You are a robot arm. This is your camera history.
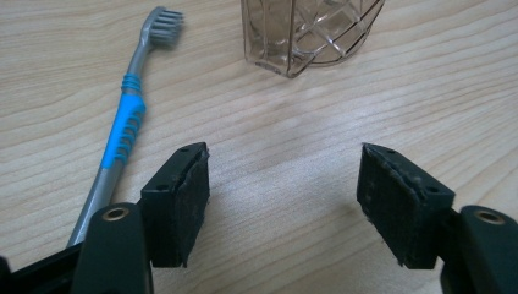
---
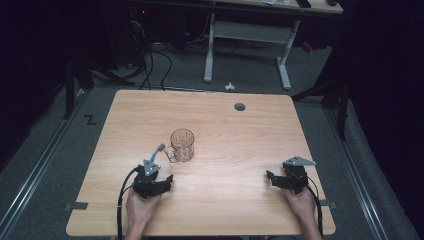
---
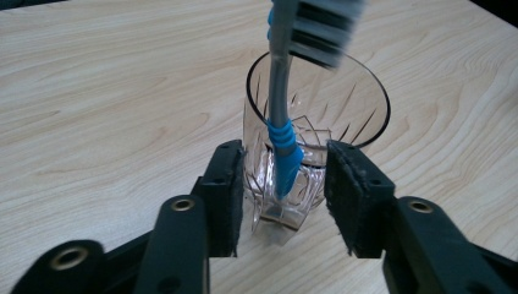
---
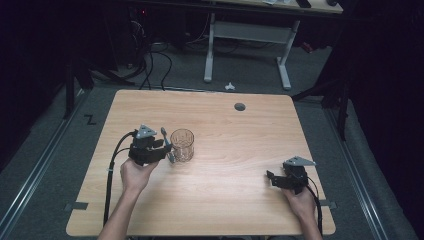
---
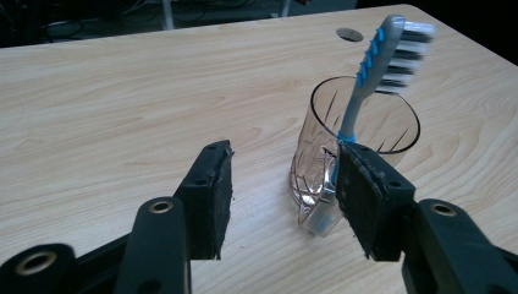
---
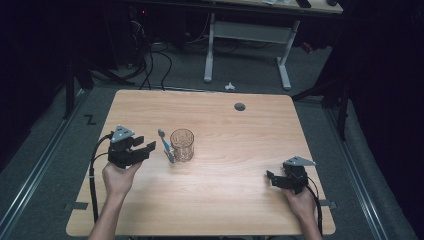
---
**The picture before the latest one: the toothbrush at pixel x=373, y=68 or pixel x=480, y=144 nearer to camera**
the toothbrush at pixel x=373, y=68

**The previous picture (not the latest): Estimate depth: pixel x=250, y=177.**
10.1 in

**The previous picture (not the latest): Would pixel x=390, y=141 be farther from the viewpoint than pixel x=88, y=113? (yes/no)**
no

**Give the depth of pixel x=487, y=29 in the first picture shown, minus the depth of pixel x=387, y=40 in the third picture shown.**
-7.3 in

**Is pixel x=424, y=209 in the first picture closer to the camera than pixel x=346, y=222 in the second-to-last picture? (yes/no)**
yes

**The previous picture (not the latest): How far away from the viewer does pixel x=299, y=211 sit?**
9.0 in

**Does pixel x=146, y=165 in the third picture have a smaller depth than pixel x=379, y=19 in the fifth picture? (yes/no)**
yes

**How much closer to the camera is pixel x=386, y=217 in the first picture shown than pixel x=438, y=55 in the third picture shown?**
10.8 in

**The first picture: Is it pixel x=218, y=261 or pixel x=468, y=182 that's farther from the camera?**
pixel x=468, y=182

